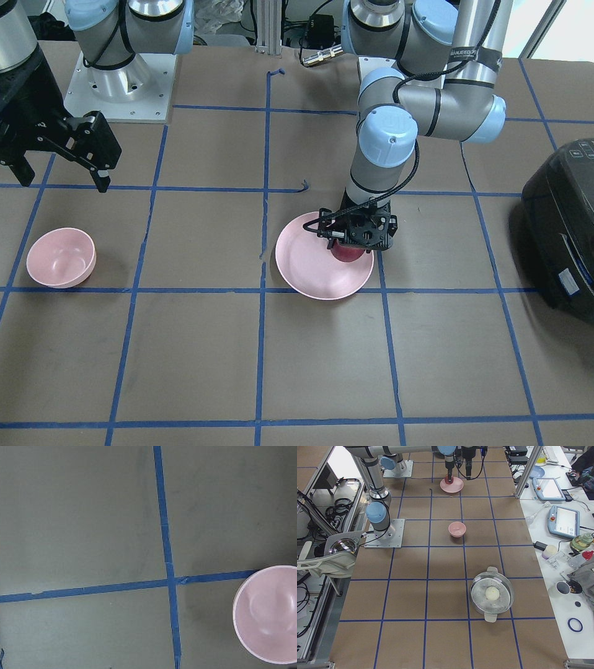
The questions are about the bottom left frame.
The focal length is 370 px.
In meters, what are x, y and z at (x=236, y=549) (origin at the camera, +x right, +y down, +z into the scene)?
(0.117, -0.011, 0.497)

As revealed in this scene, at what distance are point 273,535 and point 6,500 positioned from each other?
35.8 centimetres

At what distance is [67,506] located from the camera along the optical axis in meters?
0.494

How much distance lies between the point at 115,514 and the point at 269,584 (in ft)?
0.733

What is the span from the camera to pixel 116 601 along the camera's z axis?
19.70 inches

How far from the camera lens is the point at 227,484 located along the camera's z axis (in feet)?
1.610

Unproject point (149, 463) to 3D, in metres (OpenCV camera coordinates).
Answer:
(0.002, -0.125, 0.490)

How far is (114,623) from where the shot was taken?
0.502 metres

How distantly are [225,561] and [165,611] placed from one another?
0.104 meters

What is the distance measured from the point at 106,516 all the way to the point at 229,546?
168 millimetres

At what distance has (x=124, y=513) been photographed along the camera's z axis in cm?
49.4

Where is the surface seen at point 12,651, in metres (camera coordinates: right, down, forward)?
(-0.183, 0.127, 0.505)

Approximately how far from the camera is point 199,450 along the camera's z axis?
0.488 meters

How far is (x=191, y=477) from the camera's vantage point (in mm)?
491

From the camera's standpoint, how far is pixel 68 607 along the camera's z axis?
501mm

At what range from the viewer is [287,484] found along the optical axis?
49.0cm

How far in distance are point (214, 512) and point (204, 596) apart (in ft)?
0.371

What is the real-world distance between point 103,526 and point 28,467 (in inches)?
4.98
